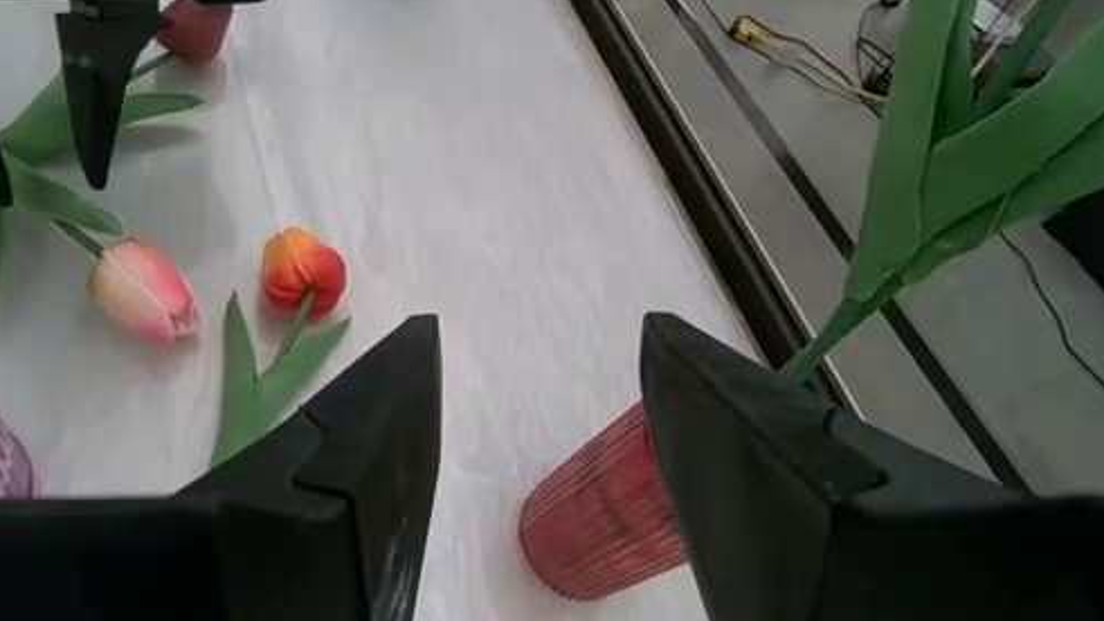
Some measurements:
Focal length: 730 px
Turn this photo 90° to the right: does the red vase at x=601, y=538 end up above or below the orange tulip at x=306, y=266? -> below
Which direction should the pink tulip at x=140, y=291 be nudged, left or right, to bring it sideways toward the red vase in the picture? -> right
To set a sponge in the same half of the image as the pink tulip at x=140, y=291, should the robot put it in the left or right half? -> left
